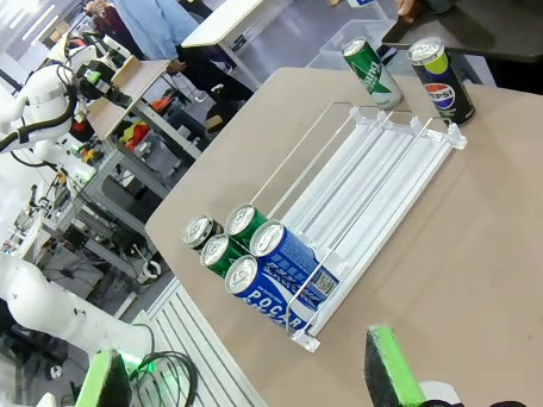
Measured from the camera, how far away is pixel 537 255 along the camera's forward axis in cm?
42.8

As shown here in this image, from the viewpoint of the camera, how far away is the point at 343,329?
548mm

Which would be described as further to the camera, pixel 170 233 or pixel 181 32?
pixel 181 32

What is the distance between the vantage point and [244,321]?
26.52 inches

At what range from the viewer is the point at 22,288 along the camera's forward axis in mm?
817

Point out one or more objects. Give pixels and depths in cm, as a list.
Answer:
- rack [372,167]: 68.8 cm

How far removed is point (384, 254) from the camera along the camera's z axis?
1.893ft

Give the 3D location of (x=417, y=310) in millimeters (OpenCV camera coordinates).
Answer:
(176, 127, 493)

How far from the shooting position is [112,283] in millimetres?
3193

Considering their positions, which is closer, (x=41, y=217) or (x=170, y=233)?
(x=170, y=233)

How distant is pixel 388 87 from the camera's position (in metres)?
0.730

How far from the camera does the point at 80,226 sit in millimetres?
2929

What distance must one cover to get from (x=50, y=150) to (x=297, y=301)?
107.77 inches

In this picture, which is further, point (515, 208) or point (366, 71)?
point (366, 71)

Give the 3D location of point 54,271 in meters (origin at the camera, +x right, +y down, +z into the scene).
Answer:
(-1.790, 0.541, 3.238)

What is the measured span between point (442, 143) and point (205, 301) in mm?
490

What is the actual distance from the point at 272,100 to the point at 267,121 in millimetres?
90

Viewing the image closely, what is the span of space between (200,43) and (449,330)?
6.231 ft
